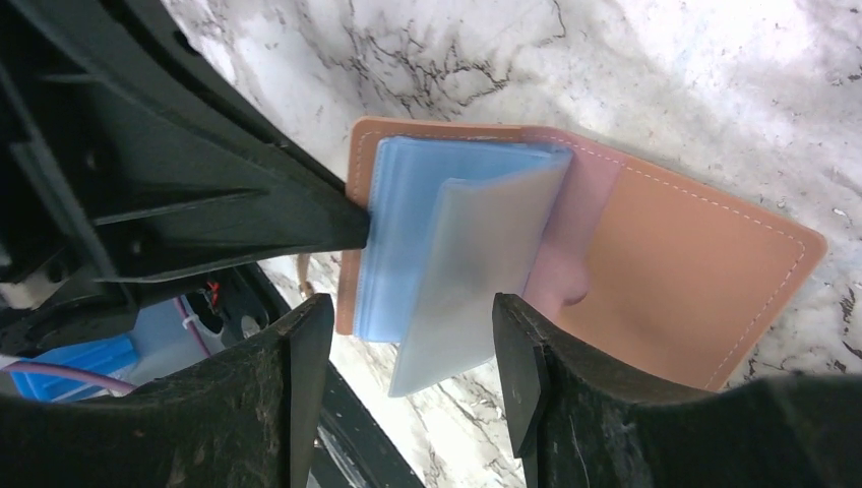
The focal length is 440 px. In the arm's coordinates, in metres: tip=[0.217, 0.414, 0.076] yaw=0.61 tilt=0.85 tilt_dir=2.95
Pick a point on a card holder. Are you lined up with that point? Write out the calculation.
Card holder: at (672, 268)
Where the gripper would land, going straight down: (414, 301)
Offset right in the picture ≈ 0.067 m
Offset up in the picture ≈ 0.009 m
Picture right, in the arm's axes = (cos(yaw), sin(yaw)) = (cos(0.61), sin(0.61)) = (0.820, 0.573)
Picture up, in the arm's axes = (-sin(yaw), cos(yaw)) = (-0.573, 0.820)
Move = offset right * picture right + offset up * picture up = 0.067 * (0.820, 0.573) + 0.009 * (-0.573, 0.820) = (0.050, 0.046) m
Goal = tip + move = (0.217, 0.414) + (0.050, 0.046) = (0.267, 0.460) m
Length of the move = sqrt(0.050^2 + 0.046^2) = 0.068 m
Lined up (within 0.02 m)? 0.068 >= 0.02, so no
